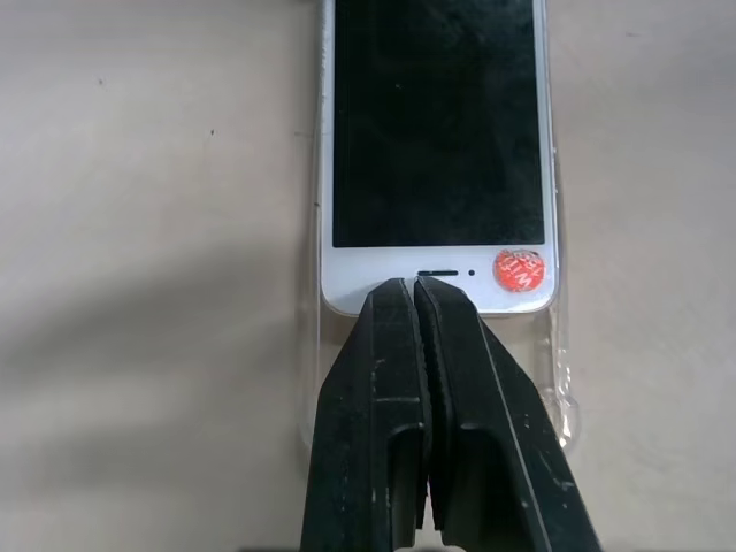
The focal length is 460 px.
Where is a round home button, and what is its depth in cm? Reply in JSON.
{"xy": [518, 269], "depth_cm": 9.9}
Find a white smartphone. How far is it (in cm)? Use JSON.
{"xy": [435, 171], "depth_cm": 10.6}
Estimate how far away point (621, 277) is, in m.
0.10
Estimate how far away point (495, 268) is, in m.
0.10
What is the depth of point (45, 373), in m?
0.10
